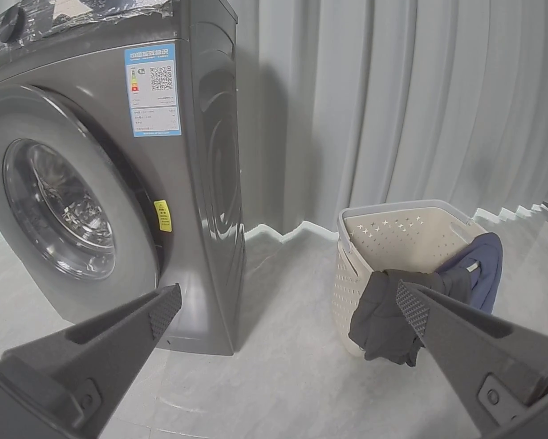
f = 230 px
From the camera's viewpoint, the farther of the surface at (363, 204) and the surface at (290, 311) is the surface at (363, 204).
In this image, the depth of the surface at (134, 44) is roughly 19.6 cm.
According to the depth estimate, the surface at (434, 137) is 77.8 cm from the camera.
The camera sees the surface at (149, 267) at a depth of 33.5 cm.
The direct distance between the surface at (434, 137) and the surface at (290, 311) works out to 86.0 cm.
